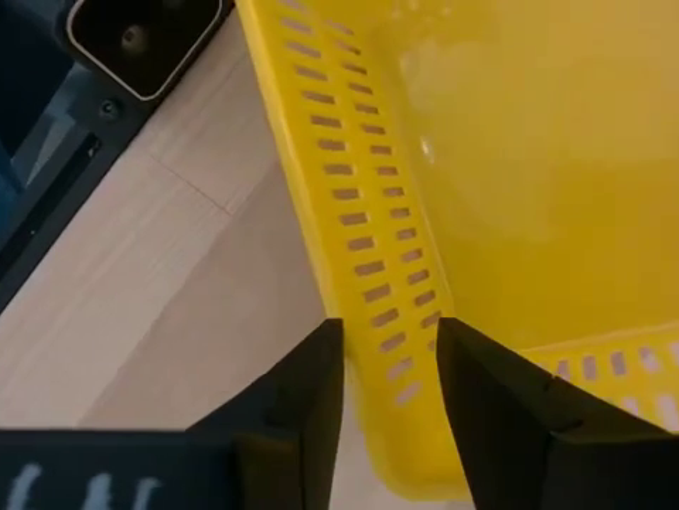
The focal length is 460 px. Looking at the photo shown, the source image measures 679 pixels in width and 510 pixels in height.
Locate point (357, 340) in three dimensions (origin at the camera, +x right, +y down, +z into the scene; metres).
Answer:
(0.004, 0.019, 0.099)

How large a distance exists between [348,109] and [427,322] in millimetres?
64

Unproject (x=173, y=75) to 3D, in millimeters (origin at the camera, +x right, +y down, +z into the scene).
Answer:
(-54, -59, 150)

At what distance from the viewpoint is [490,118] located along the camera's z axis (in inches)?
5.70

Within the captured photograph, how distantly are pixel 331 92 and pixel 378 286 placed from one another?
0.177 ft

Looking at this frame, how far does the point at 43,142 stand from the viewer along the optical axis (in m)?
0.162

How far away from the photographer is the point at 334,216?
10.7 cm

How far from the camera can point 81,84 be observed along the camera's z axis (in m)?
0.156

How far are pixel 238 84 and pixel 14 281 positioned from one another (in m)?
0.104

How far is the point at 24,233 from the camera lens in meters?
0.161

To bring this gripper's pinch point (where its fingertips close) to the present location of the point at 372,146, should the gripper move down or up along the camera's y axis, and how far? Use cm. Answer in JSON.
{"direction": "up", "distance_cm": 5.1}

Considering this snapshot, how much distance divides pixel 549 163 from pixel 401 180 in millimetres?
46

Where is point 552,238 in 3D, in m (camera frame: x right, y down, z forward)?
(0.066, -0.005, 0.140)

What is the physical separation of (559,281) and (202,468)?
13.1 cm

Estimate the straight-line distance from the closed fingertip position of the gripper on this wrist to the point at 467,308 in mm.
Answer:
47

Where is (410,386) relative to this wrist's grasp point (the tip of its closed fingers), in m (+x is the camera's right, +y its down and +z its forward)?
(0.005, 0.012, 0.000)

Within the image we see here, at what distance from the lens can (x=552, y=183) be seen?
141 millimetres

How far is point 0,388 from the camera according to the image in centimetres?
15.7

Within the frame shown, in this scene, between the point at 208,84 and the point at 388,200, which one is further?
the point at 208,84

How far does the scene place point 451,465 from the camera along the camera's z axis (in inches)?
3.87

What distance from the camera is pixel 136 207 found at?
159mm

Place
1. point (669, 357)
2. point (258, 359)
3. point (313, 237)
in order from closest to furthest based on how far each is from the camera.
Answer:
point (313, 237) → point (669, 357) → point (258, 359)

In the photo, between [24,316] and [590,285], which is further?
[24,316]

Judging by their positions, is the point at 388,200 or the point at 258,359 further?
the point at 258,359

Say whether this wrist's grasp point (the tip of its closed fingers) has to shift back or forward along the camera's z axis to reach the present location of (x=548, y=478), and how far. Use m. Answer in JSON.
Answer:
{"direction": "back", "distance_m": 0.050}

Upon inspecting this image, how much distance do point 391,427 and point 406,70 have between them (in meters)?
0.109

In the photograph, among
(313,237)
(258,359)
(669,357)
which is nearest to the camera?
(313,237)
